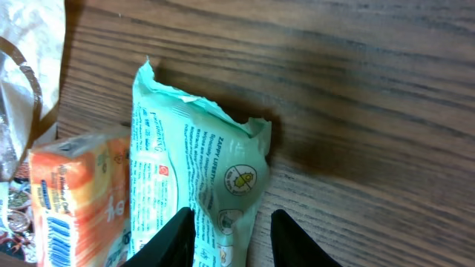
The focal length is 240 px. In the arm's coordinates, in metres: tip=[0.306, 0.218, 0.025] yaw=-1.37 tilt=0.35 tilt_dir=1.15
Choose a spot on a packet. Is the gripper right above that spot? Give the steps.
Packet: pixel (200, 167)
Where the gripper would land: (237, 215)
Gap right in the image ≈ -0.015 m
Gap up in the image ≈ 0.020 m
Image right, in the arm's axes = (cos(yaw), sin(yaw)) = (cos(-1.37), sin(-1.37)) = (0.199, -0.980)
Image up, in the arm's axes = (-sin(yaw), cos(yaw)) = (0.980, 0.199)
Move = gap right × image right + gap up × image up = -0.015 × (0.199, -0.980) + 0.020 × (0.980, 0.199) = (0.017, 0.019) m
New position = tip + move = (0.306, 0.218) + (0.017, 0.019) = (0.323, 0.237) m
Length of the move = √(0.017² + 0.019²) = 0.025 m
Lined up (within 0.02 m)? 0.025 ≥ 0.02, so no
